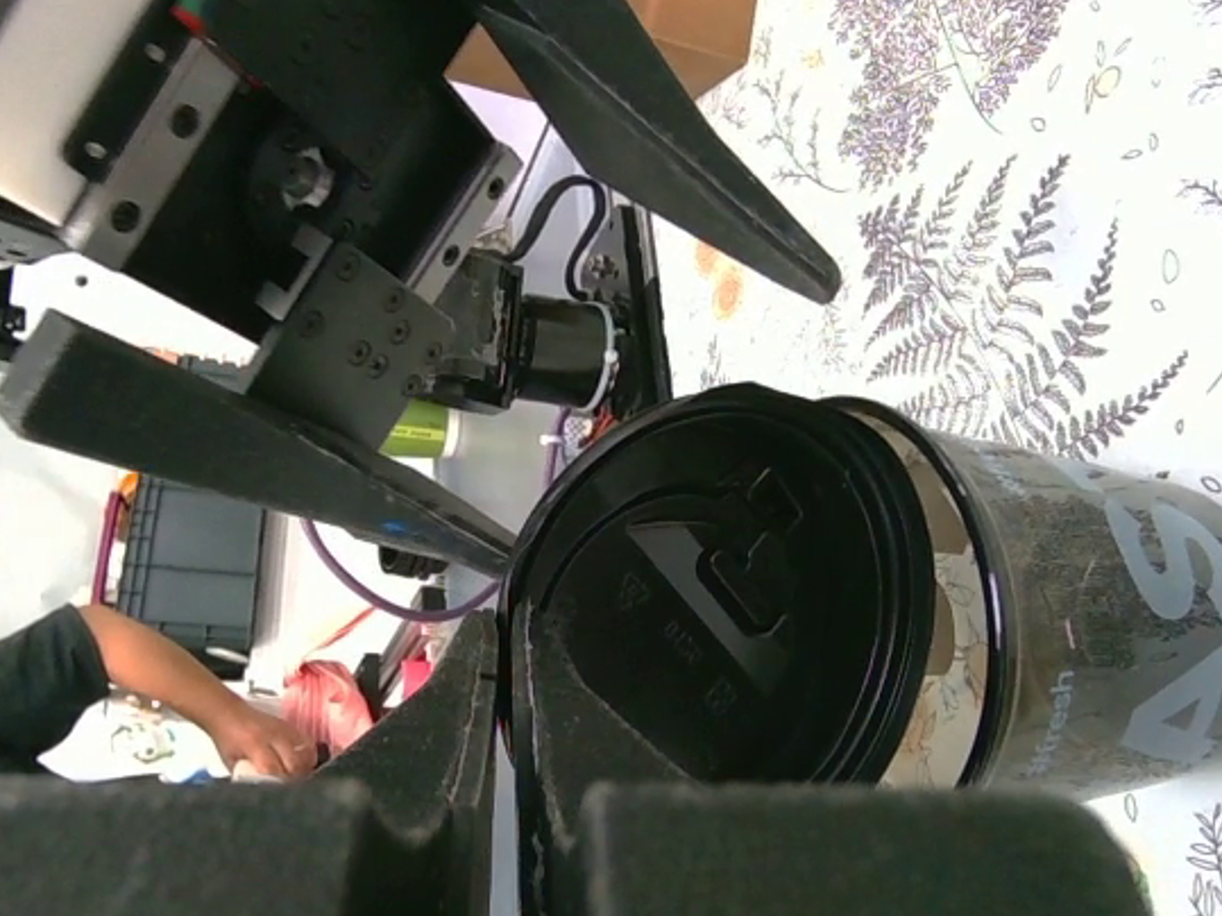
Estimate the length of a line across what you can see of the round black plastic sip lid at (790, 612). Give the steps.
Actual size ≈ 6.6 cm
Endpoints: (596, 445), (910, 715)
Size in pixels = sqrt((910 - 596)^2 + (715 - 445)^2) = 414 px
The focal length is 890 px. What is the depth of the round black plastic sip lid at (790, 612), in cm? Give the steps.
Distance = focal length * actual size / size in pixels = 890 * 6.6 / 414 = 14.2 cm
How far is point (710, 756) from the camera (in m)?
0.15
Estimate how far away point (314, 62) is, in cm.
16.2
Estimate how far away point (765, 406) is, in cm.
15.5
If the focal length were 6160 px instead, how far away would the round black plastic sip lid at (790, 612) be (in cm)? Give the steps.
Distance = focal length * actual size / size in pixels = 6160 * 6.6 / 414 = 98.2 cm
